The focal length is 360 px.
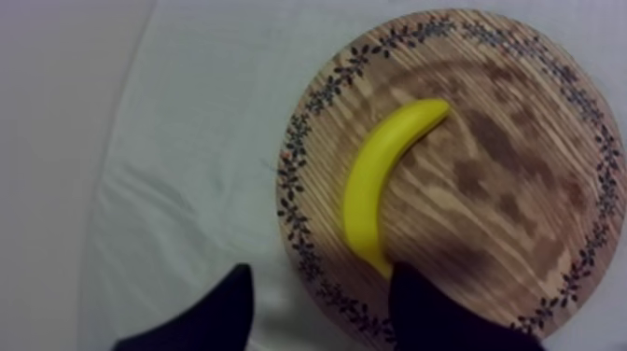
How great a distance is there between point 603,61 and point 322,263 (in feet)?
1.103

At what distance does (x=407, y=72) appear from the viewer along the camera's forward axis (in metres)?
0.313

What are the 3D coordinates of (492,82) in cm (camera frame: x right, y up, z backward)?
(15.9, 8.6, -28.5)

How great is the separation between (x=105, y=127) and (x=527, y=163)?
52.4 cm

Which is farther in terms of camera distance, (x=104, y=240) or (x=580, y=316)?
(x=104, y=240)

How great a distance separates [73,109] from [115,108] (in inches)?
2.55

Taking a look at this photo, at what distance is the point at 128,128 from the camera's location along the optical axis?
44.5 cm

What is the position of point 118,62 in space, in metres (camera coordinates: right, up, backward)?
(-0.281, 0.169, -0.447)

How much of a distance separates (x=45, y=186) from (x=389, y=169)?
1.438 feet

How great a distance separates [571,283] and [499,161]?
0.428 feet

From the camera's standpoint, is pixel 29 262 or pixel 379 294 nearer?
pixel 379 294

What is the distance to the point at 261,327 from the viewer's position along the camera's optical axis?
366 millimetres

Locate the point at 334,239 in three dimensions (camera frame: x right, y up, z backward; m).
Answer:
(0.020, -0.056, -0.331)

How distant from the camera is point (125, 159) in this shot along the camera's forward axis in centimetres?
44.5

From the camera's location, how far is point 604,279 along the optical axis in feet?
0.777

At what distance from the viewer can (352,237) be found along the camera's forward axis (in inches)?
12.12

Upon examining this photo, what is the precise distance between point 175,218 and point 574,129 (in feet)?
1.421

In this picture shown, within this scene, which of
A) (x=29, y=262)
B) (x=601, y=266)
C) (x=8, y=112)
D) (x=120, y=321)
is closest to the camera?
(x=601, y=266)

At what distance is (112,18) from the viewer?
1.383 feet

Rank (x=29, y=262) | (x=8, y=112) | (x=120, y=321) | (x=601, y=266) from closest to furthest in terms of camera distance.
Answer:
(x=601, y=266), (x=8, y=112), (x=29, y=262), (x=120, y=321)

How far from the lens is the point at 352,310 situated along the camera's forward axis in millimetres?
319

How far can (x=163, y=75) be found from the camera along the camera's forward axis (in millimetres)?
423

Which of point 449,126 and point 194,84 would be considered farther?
point 194,84
